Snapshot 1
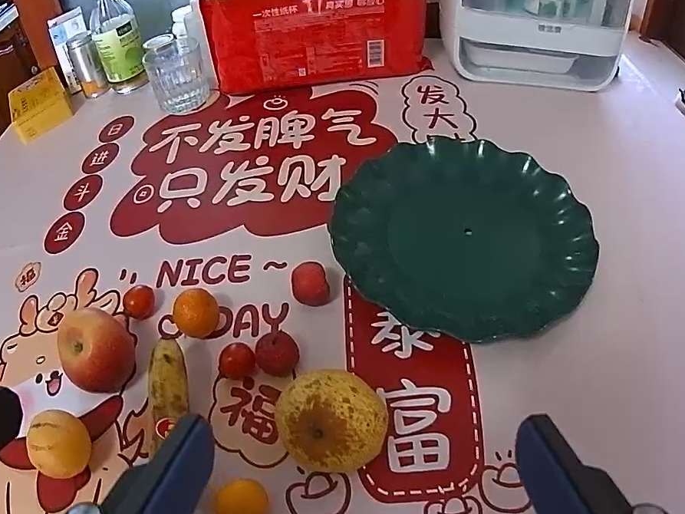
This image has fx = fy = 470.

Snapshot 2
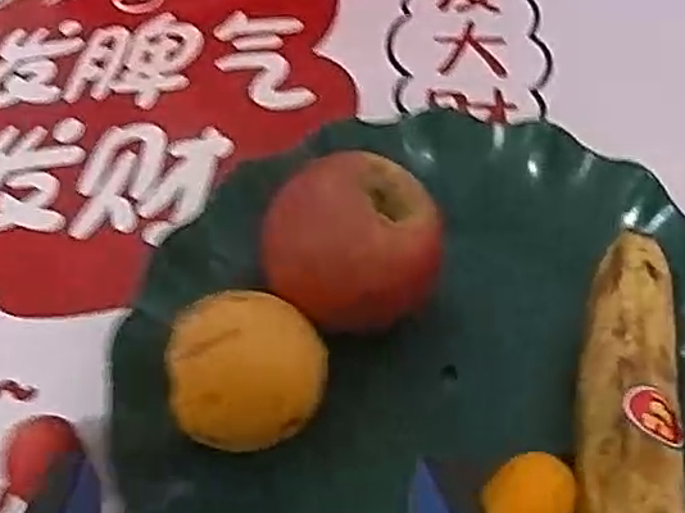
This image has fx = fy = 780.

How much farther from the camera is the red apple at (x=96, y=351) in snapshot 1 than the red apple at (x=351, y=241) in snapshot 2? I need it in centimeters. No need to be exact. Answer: 5 centimeters
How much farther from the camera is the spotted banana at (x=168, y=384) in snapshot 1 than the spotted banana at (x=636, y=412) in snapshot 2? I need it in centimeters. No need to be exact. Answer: 8 centimeters
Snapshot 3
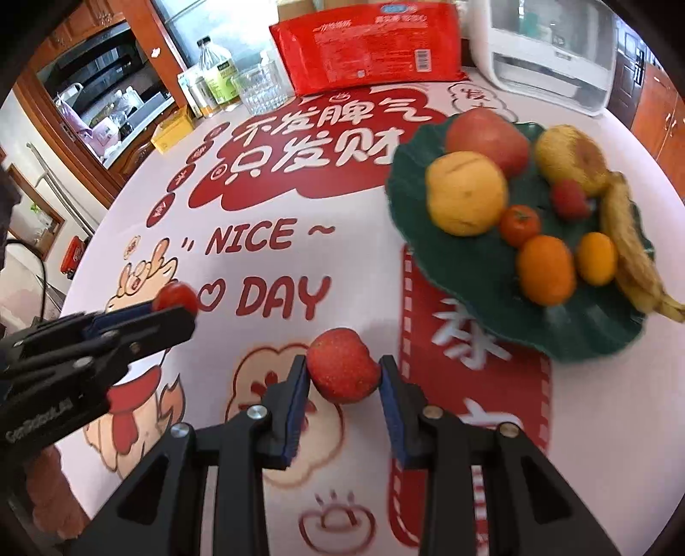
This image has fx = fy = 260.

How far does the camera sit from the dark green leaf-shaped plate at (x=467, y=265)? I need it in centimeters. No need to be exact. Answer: roughly 14 centimeters
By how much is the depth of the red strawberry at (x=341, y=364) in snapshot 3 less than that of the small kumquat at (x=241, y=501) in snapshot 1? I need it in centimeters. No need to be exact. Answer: 17 centimeters
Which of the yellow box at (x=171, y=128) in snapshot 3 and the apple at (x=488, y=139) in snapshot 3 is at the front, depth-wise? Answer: the apple
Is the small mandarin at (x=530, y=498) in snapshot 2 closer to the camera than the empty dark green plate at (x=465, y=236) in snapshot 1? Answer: yes
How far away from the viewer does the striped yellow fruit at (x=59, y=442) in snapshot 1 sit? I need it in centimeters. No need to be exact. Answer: roughly 27 centimeters
